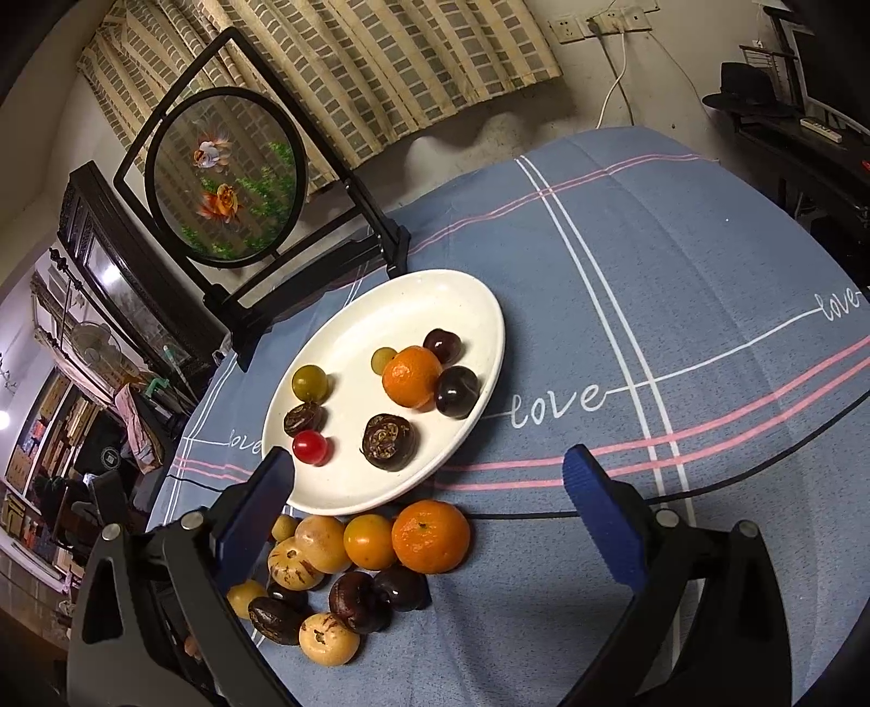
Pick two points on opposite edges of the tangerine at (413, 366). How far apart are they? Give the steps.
Actual span ≈ 4.5 cm
Edges: (401, 405), (420, 346)
Span in the image = √((420 − 401)² + (405 − 346)²) = 62 px
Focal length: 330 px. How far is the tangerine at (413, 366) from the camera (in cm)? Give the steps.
Depth = focal length × actual span / span in the image = 330 × 4.5 / 62 = 24.0 cm
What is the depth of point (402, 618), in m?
0.157
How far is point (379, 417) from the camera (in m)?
0.241
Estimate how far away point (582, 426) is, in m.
0.181
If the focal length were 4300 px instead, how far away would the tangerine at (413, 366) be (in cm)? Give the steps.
Depth = focal length × actual span / span in the image = 4300 × 4.5 / 62 = 312.1 cm
